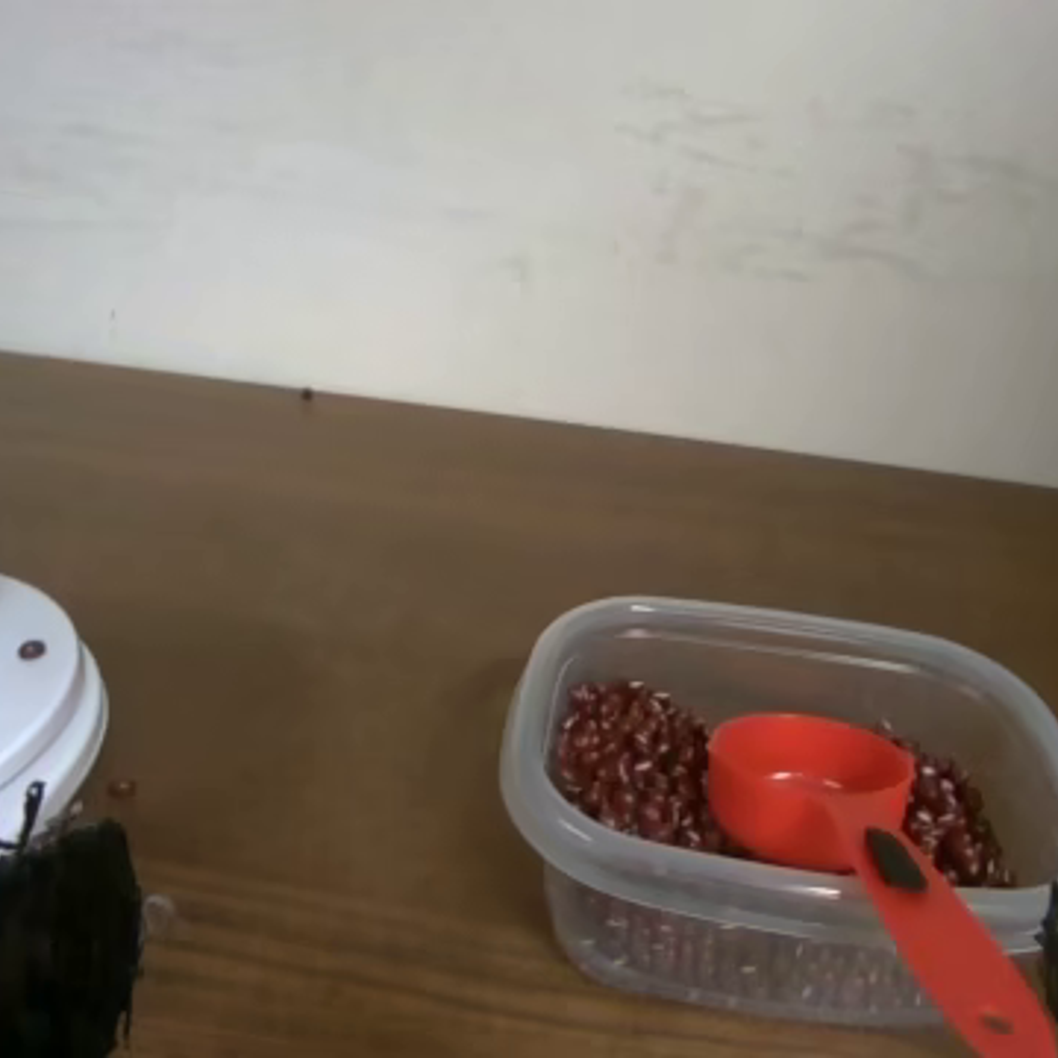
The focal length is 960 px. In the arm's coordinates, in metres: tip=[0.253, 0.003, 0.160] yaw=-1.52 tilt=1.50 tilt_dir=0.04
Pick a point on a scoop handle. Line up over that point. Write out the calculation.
Scoop handle: pixel (971, 980)
Where the gripper would land: below the image
Error right in the image ≈ 0.077 m
Error up in the image ≈ 0.049 m
Image right, in the arm's axes = (cos(yaw), sin(yaw)) = (cos(-1.52), sin(-1.52)) = (0.051, -0.999)
Image up, in the arm's axes = (-sin(yaw), cos(yaw)) = (0.999, 0.051)
Move = error right * image right + error up * image up = 0.077 * (0.051, -0.999) + 0.049 * (0.999, 0.051) = (0.053, -0.074) m
New position = tip + move = (0.253, 0.003) + (0.053, -0.074) = (0.306, -0.071) m
Distance to move = sqrt(0.053^2 + (-0.074)^2) = 0.091 m
Lined up before moving (within 0.02 m)? 0.091 >= 0.02, so no
